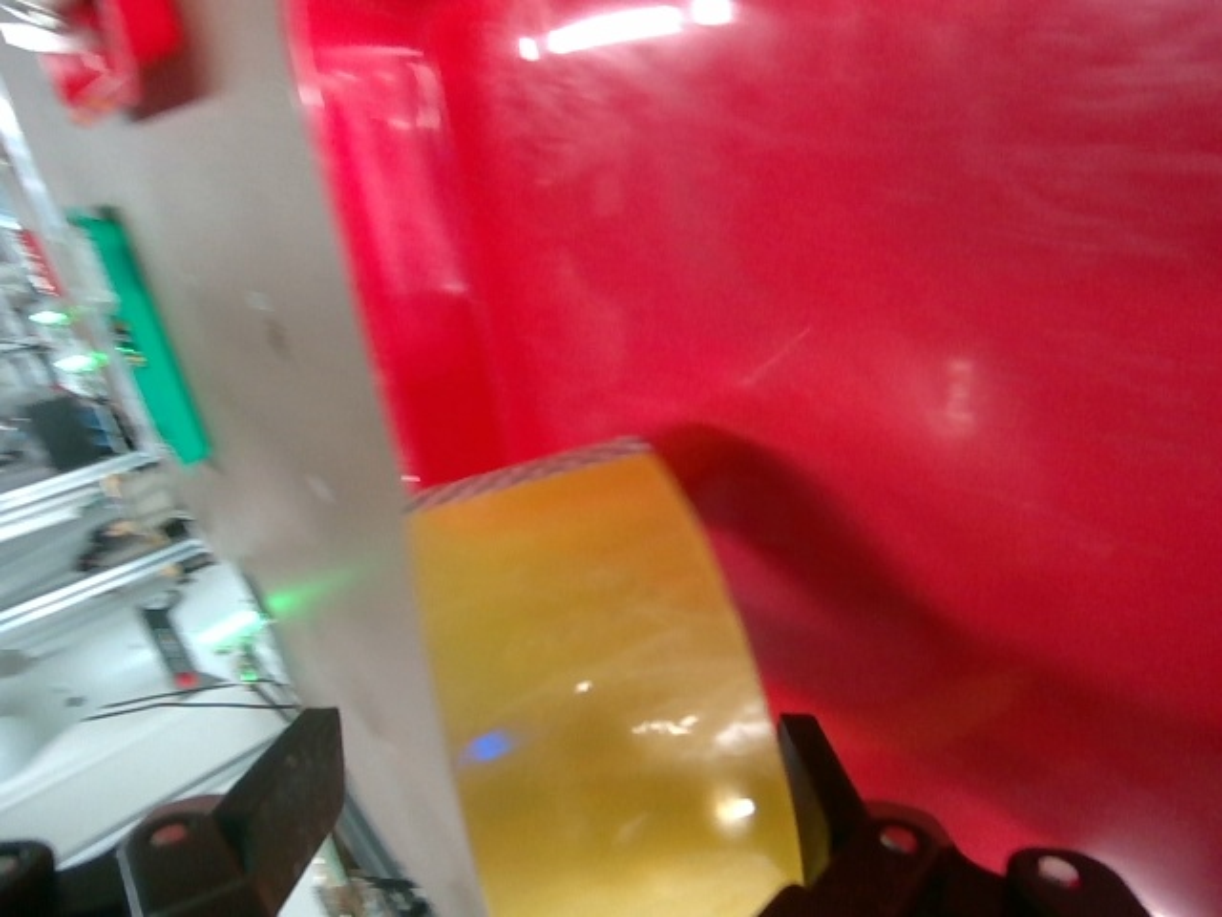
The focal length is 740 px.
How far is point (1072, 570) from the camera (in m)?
0.113
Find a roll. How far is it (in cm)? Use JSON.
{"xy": [590, 669], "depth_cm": 12.2}
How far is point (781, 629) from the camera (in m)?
0.174
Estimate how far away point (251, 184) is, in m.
0.373
